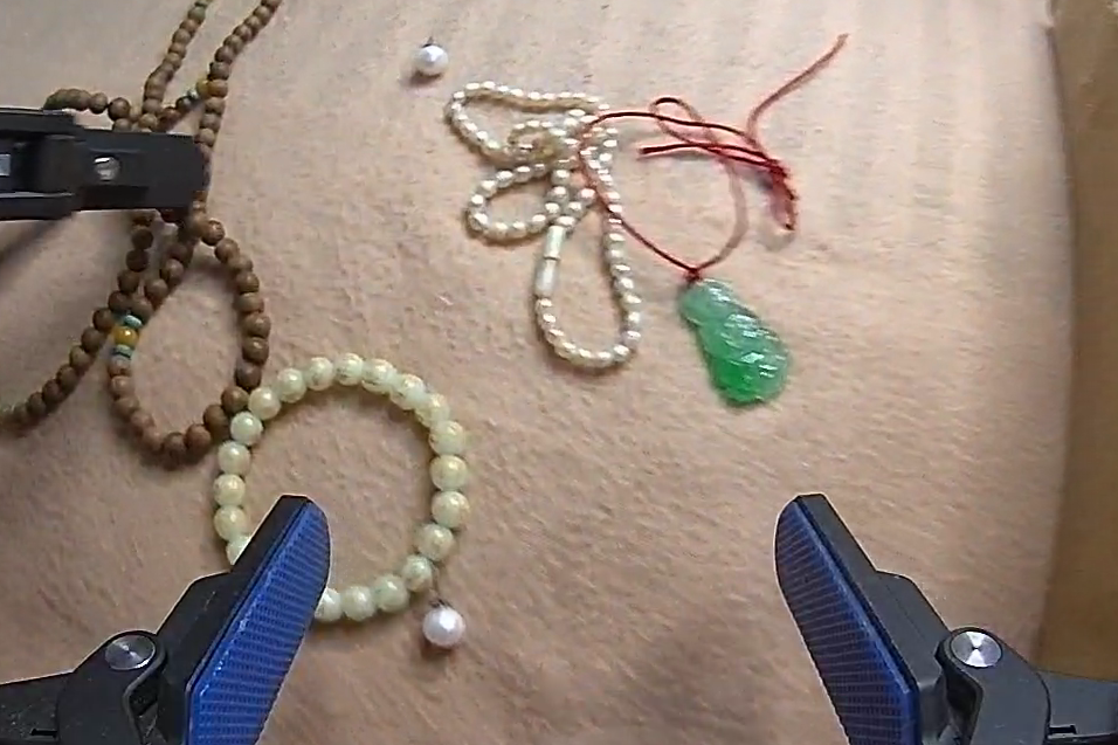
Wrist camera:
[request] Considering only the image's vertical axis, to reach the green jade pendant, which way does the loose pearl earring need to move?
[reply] Down.
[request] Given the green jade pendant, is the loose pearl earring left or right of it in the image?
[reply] Left.
